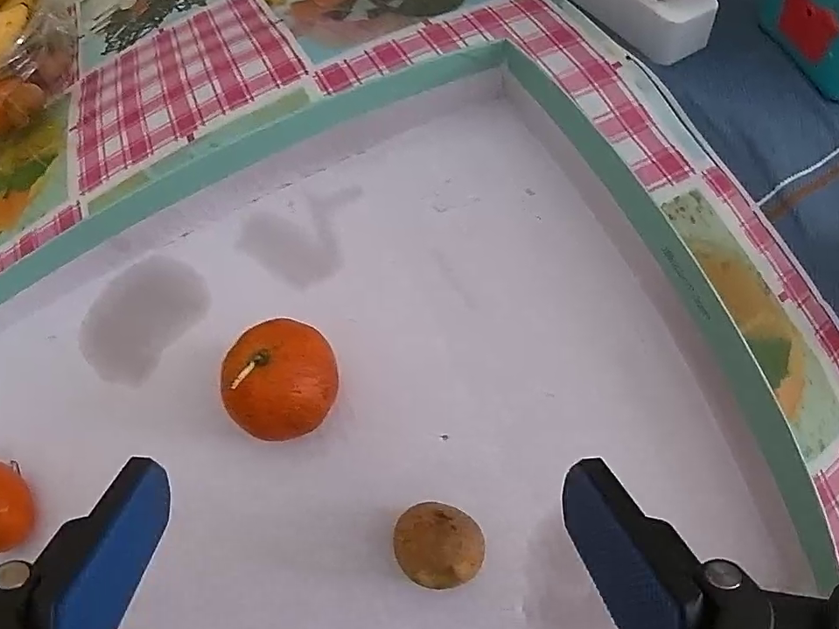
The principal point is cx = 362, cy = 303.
**xyz of the fruit group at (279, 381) relative to the camera, in cm, axes x right, y down, z forward.**
(-2.2, 1.7, 13.8)

